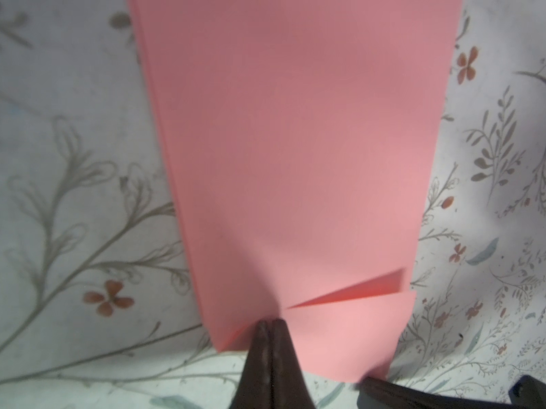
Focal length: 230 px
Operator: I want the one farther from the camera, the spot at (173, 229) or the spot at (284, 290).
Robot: spot at (284, 290)
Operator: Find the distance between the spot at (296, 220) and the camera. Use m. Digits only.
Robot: 0.083
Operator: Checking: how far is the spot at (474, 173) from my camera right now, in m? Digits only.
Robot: 0.113
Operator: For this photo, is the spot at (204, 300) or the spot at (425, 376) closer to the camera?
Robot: spot at (204, 300)
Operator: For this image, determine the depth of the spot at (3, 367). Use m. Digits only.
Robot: 0.066
